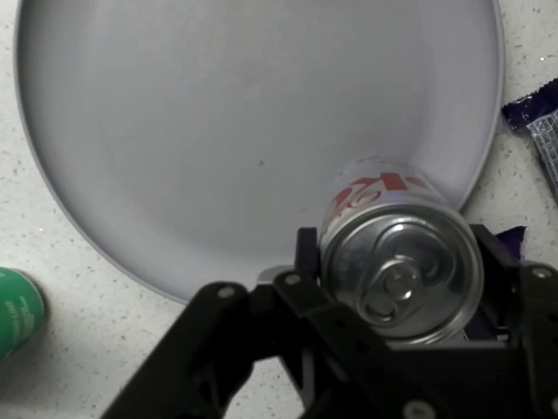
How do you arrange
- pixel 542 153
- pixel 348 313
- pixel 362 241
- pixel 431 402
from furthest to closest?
pixel 542 153, pixel 362 241, pixel 348 313, pixel 431 402

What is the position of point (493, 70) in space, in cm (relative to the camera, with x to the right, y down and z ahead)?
(11.2, -7.3, 21.5)

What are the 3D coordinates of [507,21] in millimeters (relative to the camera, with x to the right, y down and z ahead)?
(121, -99, 217)

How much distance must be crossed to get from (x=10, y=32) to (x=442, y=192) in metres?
0.263

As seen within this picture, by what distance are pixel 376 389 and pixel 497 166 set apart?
7.67 inches

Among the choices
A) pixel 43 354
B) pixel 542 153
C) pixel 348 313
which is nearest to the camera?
pixel 348 313

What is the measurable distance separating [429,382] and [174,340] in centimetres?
5.7

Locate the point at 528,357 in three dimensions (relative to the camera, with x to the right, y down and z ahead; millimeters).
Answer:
(50, 30, 81)

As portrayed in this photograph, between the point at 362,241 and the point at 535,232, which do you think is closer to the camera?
the point at 362,241

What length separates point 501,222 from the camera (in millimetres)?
234

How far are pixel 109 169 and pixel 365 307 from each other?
18.5 cm

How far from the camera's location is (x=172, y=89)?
9.79 inches

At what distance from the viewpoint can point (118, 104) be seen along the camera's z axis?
255 mm

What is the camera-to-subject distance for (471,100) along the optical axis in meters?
0.220

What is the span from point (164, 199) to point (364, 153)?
120 millimetres

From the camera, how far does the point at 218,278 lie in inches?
10.11

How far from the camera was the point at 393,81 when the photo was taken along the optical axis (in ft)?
0.748

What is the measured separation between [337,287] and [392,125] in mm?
123

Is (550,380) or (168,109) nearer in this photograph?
(550,380)

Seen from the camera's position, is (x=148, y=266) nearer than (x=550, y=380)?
No

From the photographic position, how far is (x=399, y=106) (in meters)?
0.230

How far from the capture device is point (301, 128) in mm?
241

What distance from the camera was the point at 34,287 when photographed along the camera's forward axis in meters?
0.281
